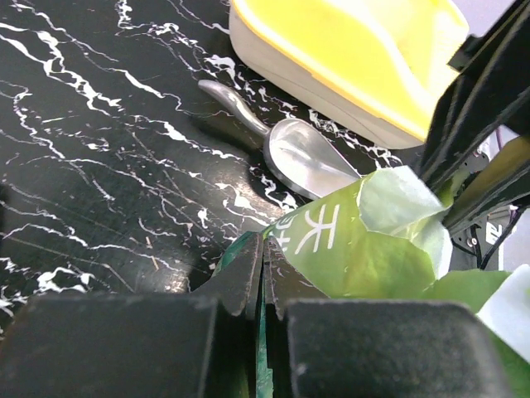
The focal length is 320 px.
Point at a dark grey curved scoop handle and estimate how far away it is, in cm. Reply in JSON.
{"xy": [227, 97], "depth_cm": 35.1}
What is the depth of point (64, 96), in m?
0.331
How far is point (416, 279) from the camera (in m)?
0.147
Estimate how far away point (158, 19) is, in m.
0.402
